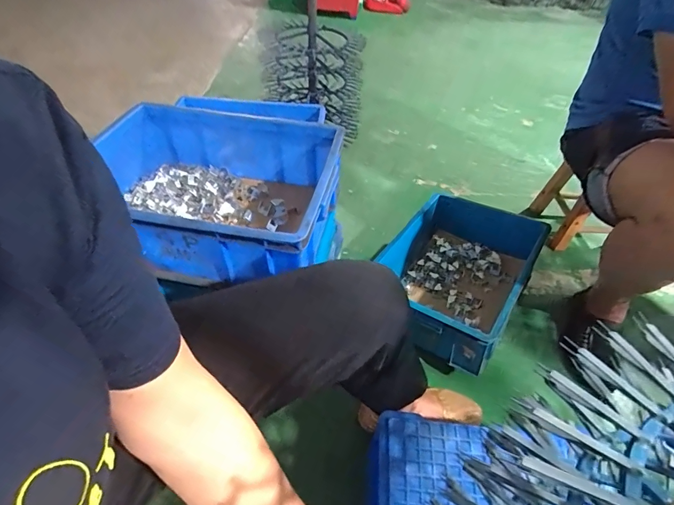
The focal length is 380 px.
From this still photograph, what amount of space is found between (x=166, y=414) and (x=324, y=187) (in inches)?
15.43

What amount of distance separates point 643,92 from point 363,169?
850mm

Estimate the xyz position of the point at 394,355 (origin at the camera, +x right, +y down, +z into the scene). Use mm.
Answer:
(68, 122, 451)

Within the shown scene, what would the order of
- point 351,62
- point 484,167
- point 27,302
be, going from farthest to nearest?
point 484,167, point 351,62, point 27,302

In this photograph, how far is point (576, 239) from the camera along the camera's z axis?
42.16 inches

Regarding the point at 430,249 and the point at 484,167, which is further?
the point at 484,167

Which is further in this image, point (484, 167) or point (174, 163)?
point (484, 167)

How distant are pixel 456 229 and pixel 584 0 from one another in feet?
6.703

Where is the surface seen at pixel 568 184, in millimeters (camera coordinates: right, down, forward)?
(665, -194, 1101)

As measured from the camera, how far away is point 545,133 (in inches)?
56.35

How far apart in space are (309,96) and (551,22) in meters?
1.735

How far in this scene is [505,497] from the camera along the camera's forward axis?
0.514 m

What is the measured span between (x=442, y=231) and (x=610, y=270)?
1.496 feet

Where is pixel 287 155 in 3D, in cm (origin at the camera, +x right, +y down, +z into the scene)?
(-10.1, -19.7, 78.0)

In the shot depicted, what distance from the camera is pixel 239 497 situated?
1.145 feet

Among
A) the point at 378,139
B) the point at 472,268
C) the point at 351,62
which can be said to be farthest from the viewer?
the point at 378,139

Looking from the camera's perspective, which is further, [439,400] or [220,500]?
[439,400]

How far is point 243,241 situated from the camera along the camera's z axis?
527mm

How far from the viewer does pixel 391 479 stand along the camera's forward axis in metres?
0.559

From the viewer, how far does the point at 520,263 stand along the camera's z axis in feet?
3.226

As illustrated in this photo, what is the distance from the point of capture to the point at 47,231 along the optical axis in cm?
20.1

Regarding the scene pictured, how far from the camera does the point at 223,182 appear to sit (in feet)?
2.573

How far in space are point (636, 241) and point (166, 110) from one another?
2.801 ft
